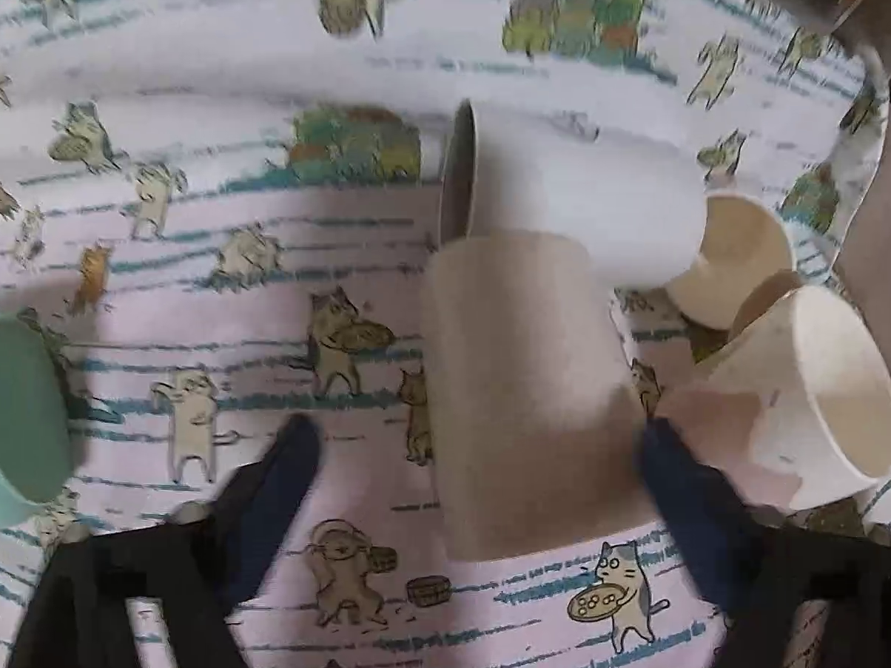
Rotate this image 180 degrees: would the white mug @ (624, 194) then appear lower than the beige paper cup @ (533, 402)? yes
If you index the photo as a matrix with rows counted from the top, does the beige paper cup sit in an earlier row than the white mug? no
Going by the picture, should the white mug be shifted left or right to make it more off-centre? right
